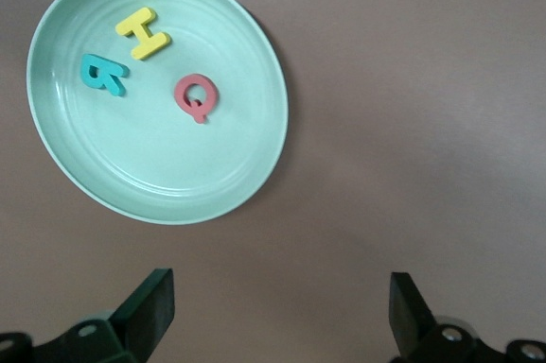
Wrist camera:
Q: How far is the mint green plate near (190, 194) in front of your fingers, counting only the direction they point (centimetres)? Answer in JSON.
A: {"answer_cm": 15.3}
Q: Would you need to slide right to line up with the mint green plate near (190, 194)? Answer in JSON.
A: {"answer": false}
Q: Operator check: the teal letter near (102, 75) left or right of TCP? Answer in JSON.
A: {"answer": "left"}
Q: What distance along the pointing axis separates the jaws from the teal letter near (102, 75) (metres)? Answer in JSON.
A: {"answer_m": 0.133}
